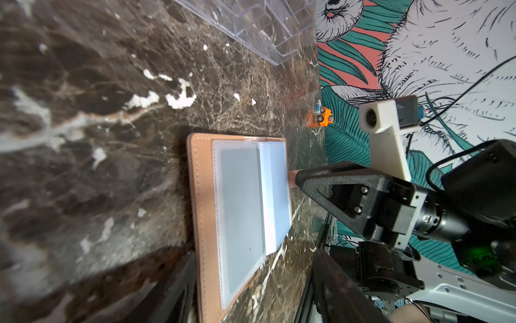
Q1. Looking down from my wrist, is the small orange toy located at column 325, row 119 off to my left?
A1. Nope

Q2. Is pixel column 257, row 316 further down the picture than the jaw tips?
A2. Yep

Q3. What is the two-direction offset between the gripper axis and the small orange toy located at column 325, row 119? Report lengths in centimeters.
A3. Right by 18.9 cm, then down by 4.5 cm

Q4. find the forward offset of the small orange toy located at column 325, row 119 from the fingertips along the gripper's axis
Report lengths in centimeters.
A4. 40.3 cm

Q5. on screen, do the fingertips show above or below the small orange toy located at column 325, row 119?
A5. Below

